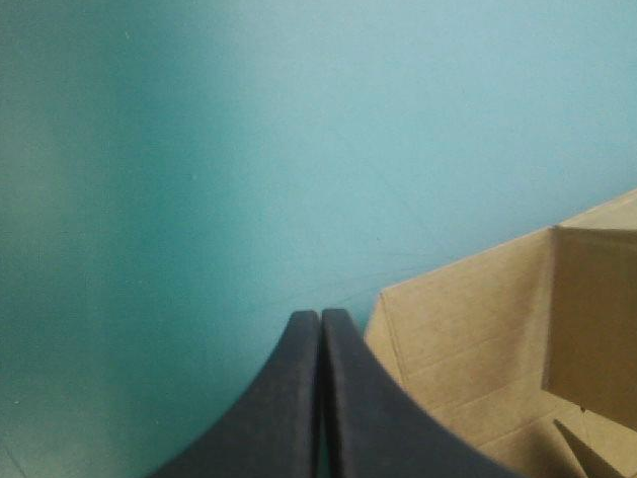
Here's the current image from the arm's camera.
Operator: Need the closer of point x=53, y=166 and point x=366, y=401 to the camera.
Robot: point x=366, y=401
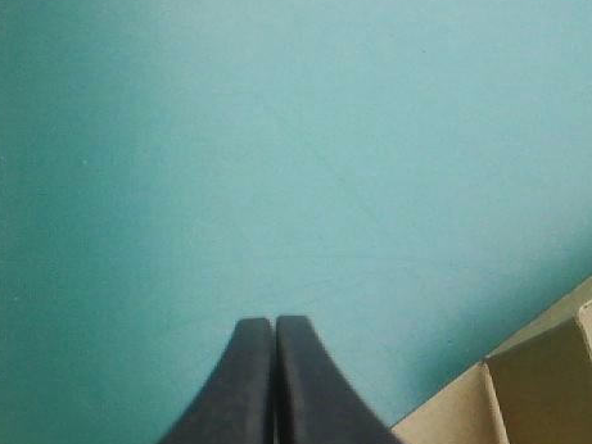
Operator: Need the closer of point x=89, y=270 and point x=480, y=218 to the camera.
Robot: point x=89, y=270
